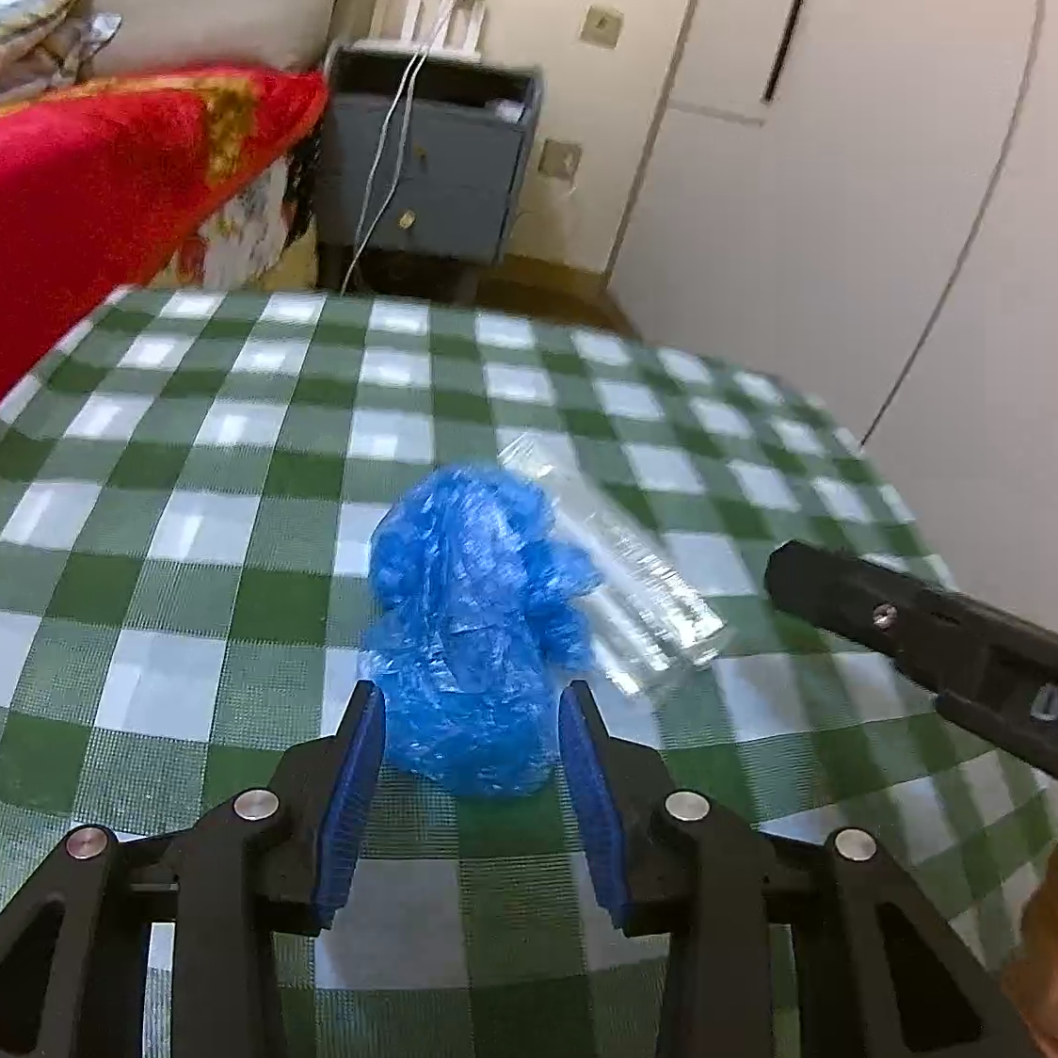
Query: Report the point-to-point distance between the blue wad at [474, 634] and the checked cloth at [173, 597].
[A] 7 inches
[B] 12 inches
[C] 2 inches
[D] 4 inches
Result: D
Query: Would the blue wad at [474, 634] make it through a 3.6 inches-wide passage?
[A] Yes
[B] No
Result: A
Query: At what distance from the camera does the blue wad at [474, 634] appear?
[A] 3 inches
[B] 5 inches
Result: B
